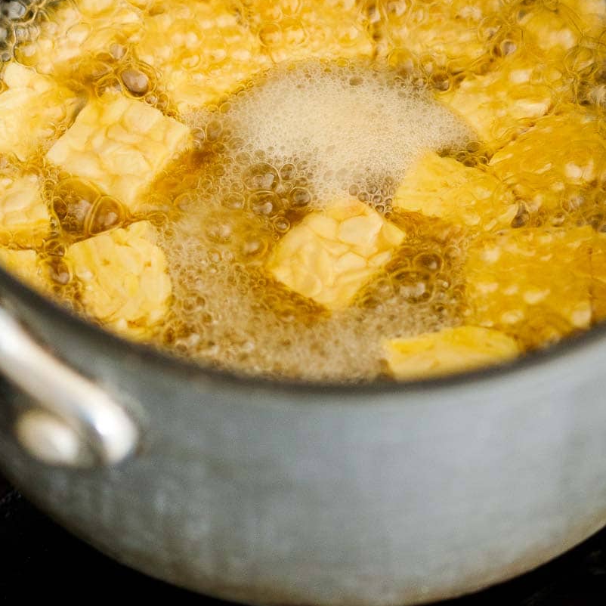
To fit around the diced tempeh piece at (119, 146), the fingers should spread 24 mm.
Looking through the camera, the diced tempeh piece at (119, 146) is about 411 mm away.
